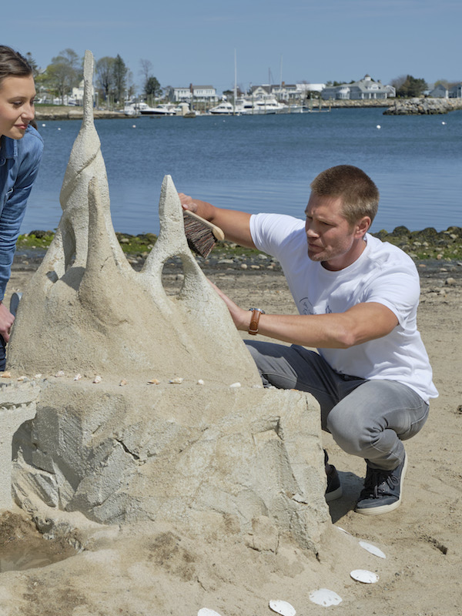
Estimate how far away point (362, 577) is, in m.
3.584
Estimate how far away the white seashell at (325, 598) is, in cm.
338.3
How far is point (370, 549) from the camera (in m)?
3.867
